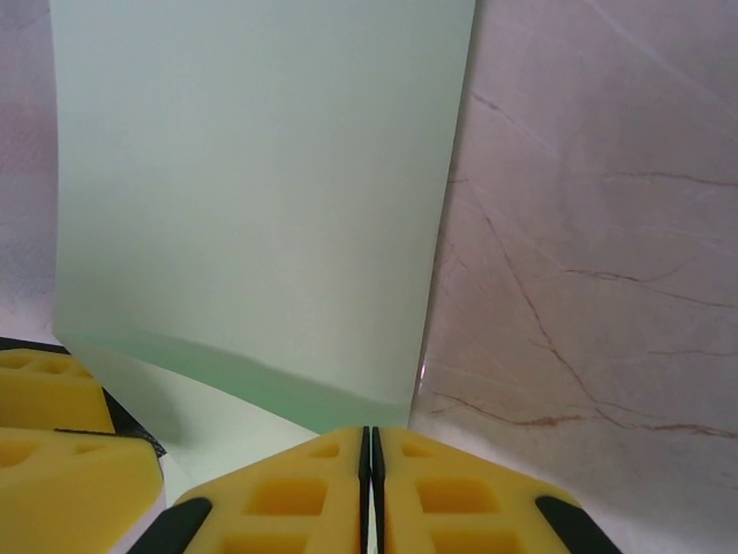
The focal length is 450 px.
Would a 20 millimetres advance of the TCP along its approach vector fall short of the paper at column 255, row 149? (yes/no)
yes
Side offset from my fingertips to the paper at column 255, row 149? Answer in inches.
left by 1.1 inches
